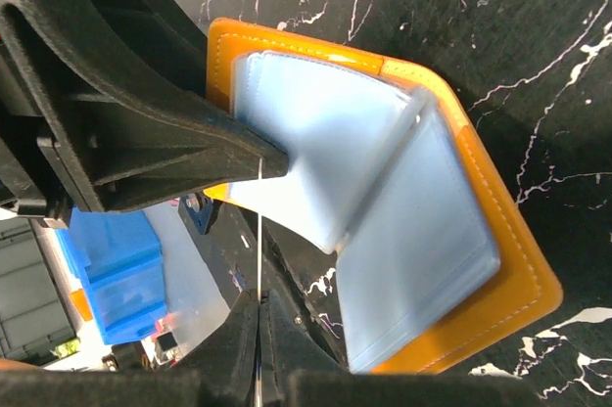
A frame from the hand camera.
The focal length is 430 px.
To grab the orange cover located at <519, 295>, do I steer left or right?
In this image, the orange cover located at <519, 295> sits on the gripper's right.
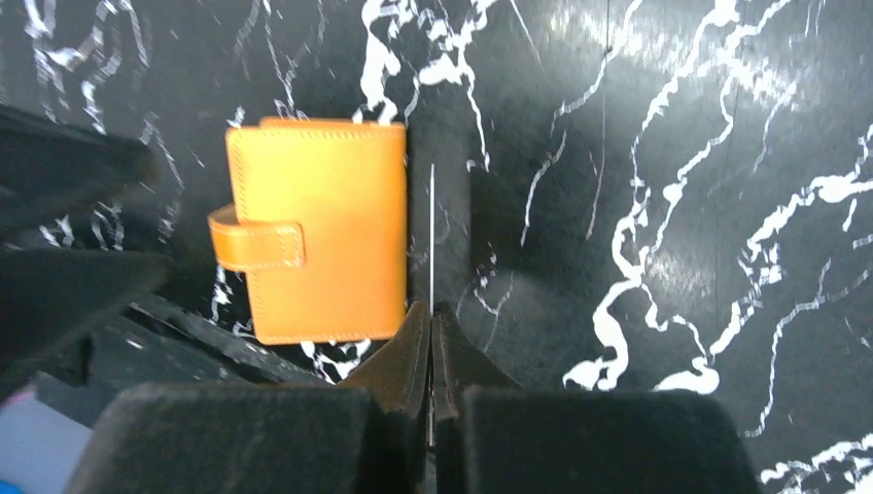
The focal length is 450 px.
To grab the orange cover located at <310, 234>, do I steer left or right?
In this image, the orange cover located at <310, 234> sits on the gripper's left.
